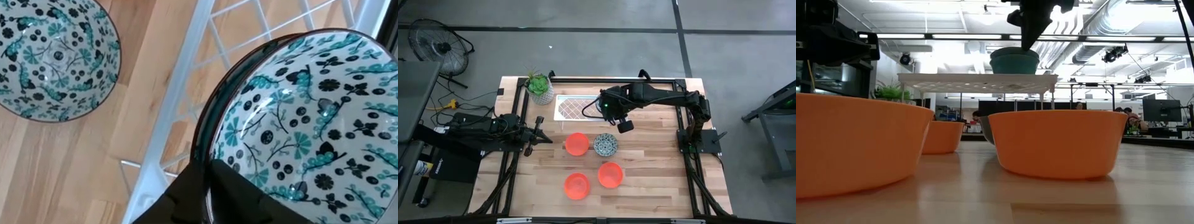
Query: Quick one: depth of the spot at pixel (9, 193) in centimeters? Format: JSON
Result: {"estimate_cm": 26.9}
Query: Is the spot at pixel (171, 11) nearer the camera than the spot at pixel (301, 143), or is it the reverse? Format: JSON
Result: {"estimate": "spot at pixel (301, 143)"}
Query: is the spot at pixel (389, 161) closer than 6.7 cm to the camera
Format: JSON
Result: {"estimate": false}
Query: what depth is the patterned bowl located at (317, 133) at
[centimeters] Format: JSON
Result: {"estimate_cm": 15.8}
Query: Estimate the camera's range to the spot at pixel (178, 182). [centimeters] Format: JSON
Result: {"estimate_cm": 8.0}
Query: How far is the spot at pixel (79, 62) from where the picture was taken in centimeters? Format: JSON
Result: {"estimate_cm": 27.0}
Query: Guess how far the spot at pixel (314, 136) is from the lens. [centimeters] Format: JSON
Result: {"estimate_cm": 15.8}
